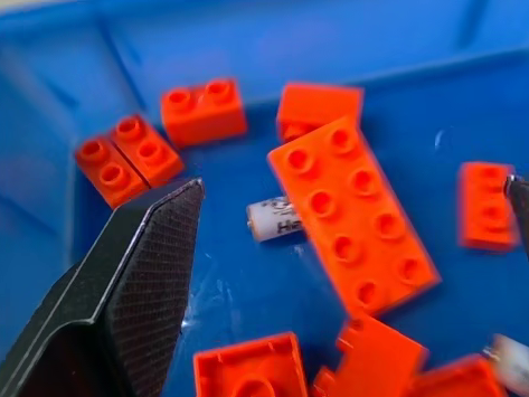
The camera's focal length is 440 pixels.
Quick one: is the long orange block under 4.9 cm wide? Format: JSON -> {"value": true}
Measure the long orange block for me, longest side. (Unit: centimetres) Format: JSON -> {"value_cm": 6.7}
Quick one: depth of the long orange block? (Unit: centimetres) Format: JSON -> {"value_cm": 15.0}
